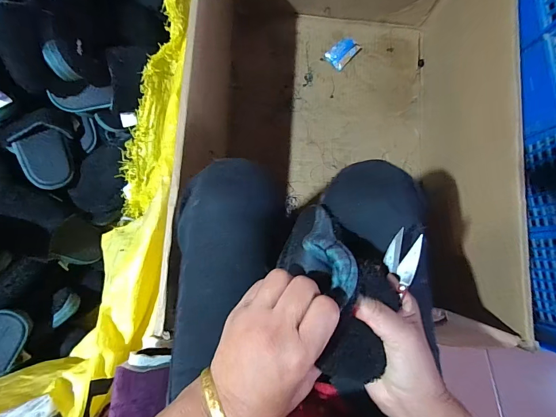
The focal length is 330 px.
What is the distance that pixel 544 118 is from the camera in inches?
20.30

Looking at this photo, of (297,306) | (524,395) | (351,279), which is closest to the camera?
(297,306)

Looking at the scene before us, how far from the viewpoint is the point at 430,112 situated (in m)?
0.758

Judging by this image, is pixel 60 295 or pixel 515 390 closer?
pixel 60 295

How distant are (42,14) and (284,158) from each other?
19.15 inches

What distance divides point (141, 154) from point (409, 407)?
0.539 meters

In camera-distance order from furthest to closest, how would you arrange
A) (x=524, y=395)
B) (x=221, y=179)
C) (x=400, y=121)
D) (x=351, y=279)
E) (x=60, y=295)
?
1. (x=524, y=395)
2. (x=400, y=121)
3. (x=60, y=295)
4. (x=221, y=179)
5. (x=351, y=279)

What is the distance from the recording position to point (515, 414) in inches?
61.15

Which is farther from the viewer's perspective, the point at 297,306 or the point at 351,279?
the point at 351,279

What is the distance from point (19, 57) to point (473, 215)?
729mm

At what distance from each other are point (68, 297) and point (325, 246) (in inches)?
23.58

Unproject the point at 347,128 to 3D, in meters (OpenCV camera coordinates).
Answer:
(0.165, -0.190, 0.782)

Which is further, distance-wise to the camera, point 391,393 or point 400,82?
point 400,82

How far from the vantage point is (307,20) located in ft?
2.628

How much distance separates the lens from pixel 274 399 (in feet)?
0.737

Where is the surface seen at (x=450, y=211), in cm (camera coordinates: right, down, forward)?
(31.9, 0.5, 61.2)

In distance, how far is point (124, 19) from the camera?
60.7 centimetres

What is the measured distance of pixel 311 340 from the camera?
221 mm

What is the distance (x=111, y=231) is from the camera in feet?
2.129

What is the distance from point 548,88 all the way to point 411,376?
505mm

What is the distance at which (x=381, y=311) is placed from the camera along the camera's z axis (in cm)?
26.2

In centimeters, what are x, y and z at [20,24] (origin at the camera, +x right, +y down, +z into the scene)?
(-35.4, -25.3, 45.5)

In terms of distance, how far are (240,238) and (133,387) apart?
0.259m
